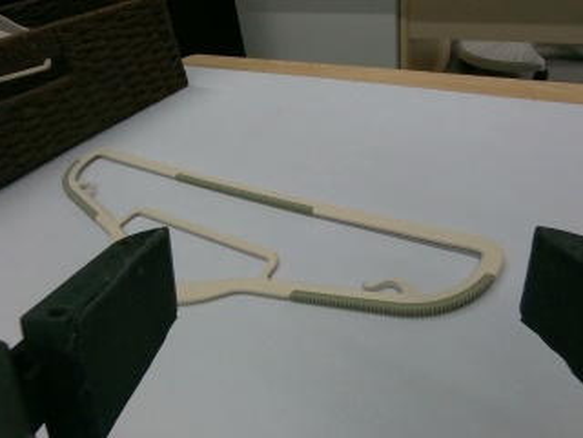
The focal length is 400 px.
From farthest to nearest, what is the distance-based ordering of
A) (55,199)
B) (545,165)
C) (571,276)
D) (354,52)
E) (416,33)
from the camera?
(354,52) > (416,33) > (55,199) > (545,165) > (571,276)

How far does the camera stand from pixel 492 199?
27.8 centimetres

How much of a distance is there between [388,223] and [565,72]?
73.31 inches

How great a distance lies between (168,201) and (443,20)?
1350 mm

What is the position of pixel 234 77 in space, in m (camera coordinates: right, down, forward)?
(-0.080, -0.199, 0.561)

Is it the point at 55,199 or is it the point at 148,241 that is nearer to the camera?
the point at 148,241

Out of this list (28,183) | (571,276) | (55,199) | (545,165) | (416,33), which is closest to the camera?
(571,276)

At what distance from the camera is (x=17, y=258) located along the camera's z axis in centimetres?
32.6

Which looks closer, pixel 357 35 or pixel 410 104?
pixel 410 104

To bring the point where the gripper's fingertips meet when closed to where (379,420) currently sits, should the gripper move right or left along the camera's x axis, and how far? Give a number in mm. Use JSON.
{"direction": "right", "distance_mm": 26}

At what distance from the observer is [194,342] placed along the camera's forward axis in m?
0.234

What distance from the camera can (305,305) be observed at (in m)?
0.238

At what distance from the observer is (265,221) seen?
1.004ft

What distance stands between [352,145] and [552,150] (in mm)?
166

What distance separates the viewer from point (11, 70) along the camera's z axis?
0.394 m

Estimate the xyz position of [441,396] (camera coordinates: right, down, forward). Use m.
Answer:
(0.071, 0.084, 0.183)

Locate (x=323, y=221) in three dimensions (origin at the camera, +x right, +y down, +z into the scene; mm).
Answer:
(24, 2, 294)

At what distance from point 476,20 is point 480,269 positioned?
1.350 m

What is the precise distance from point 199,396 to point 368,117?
1.001 ft

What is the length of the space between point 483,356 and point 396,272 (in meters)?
0.070

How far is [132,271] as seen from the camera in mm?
78

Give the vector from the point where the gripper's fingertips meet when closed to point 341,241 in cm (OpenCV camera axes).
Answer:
(2.0, 0.7, 16.3)

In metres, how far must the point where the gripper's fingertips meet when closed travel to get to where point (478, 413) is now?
0.123

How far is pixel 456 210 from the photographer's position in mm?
276

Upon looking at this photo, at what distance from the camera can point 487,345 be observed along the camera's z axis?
7.76 inches

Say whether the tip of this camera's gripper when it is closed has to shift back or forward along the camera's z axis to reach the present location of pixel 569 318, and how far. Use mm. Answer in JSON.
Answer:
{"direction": "back", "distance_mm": 32}
